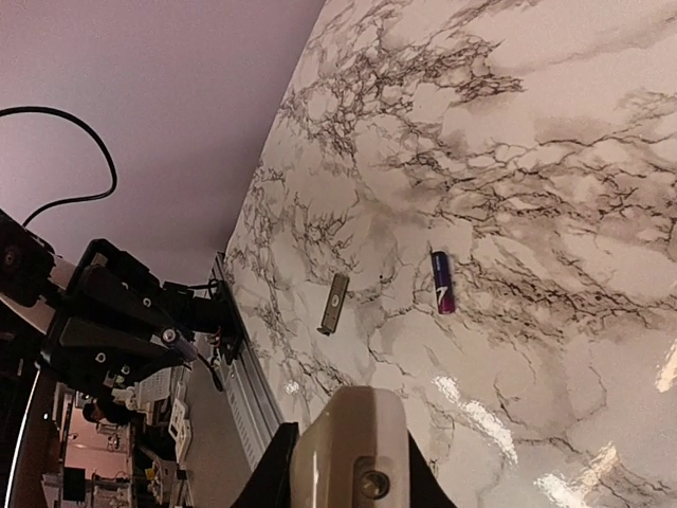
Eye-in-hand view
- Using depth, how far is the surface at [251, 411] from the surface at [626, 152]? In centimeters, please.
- approx. 50.5 centimeters
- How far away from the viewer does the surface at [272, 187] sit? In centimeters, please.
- approx. 58.8 centimeters
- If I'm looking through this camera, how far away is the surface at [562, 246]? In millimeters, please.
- approx. 173 millimeters
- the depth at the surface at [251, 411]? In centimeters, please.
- approx. 47.1 centimeters
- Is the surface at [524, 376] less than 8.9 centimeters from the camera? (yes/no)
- no
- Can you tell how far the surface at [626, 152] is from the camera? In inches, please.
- approx. 5.7 inches
